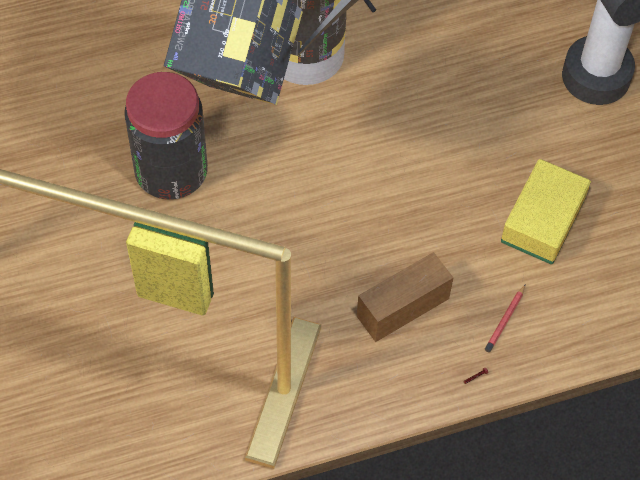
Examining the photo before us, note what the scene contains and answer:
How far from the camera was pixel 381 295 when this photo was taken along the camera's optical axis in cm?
149.7

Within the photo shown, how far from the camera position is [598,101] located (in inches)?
65.47

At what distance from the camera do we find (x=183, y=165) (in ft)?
5.070

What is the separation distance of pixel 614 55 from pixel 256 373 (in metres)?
0.521

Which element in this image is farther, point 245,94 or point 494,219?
point 494,219

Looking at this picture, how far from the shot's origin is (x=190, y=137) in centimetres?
151.2

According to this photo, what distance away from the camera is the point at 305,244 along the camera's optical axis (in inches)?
62.17

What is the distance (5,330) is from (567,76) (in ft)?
2.210

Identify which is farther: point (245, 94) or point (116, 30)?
point (116, 30)

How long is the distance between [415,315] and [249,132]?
0.946 ft

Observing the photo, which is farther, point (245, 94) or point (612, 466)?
point (612, 466)

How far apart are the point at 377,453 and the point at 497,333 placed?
6.89 inches

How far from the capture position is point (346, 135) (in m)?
1.647

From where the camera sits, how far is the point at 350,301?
154.7 cm

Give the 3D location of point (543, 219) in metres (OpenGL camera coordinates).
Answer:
(0.233, 0.021, -1.554)

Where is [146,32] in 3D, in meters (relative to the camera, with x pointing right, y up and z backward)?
(-0.199, 0.238, -1.711)

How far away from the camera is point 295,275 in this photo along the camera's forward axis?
1.561 metres
